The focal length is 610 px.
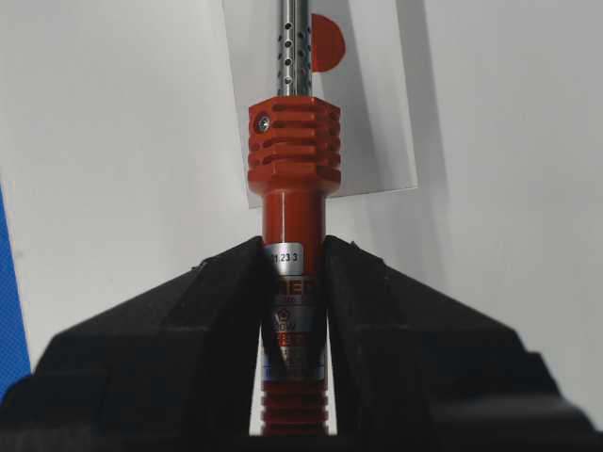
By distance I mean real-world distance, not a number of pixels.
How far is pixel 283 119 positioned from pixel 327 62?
48mm

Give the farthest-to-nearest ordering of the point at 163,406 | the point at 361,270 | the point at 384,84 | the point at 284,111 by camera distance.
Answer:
the point at 384,84
the point at 284,111
the point at 361,270
the point at 163,406

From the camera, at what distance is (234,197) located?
0.695ft

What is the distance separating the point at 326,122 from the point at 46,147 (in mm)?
109

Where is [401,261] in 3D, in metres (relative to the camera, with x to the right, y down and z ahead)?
(0.036, 0.009, 0.212)

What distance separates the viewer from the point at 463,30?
0.212 meters

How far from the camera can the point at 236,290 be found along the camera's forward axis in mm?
109

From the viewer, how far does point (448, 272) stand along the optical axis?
8.36 inches

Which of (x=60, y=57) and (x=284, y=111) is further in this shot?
(x=60, y=57)

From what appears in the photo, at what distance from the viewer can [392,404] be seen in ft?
0.238

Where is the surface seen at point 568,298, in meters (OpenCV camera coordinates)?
(0.094, 0.022, 0.213)

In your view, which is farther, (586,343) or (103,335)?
(586,343)

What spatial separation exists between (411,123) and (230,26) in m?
0.069

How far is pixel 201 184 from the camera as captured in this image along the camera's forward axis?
0.695 ft

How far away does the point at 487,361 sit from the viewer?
0.076 metres

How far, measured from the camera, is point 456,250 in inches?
8.36

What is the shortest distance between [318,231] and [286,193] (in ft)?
0.041

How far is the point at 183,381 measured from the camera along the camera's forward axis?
0.236ft

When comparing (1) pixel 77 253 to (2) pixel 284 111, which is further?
(1) pixel 77 253

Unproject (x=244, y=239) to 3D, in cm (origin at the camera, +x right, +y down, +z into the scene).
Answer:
(-1.8, 0.2, 21.2)

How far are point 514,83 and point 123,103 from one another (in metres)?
0.135

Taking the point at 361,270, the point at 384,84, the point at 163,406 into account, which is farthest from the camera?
the point at 384,84

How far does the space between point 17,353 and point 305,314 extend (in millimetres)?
122
